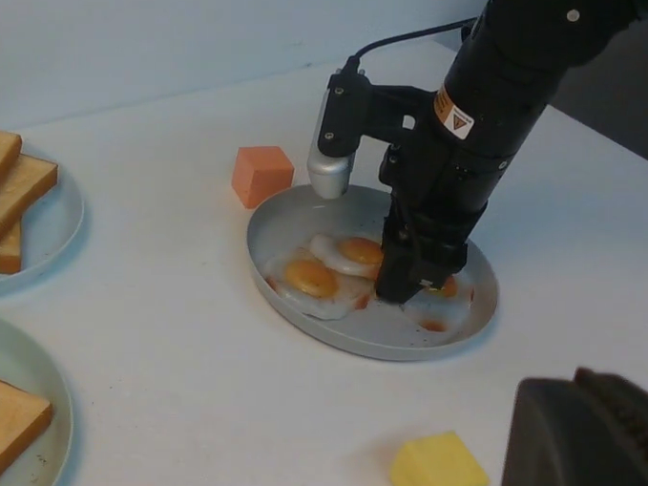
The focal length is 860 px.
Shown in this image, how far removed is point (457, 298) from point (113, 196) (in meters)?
0.264

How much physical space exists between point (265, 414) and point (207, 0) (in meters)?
0.395

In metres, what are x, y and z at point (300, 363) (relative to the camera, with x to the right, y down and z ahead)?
(-0.015, 0.075, 0.540)

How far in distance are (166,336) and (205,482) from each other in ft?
0.365

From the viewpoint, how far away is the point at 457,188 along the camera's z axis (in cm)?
52.3

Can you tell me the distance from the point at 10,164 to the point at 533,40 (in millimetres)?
344

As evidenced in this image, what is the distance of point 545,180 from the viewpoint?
82.3 cm

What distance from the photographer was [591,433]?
0.104 metres

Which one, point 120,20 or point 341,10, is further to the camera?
point 341,10

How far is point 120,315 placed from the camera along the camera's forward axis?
534 mm

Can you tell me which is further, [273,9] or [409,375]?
[273,9]

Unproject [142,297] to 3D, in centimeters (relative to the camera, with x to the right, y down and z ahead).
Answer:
(-11.8, 3.6, 55.4)

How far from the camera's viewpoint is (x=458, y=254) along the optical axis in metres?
0.551

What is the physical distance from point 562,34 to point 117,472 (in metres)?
0.317

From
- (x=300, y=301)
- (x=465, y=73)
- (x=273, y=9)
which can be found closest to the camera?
(x=465, y=73)

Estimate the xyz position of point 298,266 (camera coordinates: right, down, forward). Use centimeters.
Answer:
(-1.8, 1.7, 60.3)

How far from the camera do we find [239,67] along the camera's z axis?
0.815m

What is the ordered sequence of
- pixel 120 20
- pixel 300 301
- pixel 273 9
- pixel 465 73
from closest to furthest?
pixel 465 73
pixel 300 301
pixel 120 20
pixel 273 9

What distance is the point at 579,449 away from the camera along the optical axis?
10.1 centimetres

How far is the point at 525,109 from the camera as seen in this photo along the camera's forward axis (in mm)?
482

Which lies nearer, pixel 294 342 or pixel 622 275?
pixel 294 342

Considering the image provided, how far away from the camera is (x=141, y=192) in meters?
0.652
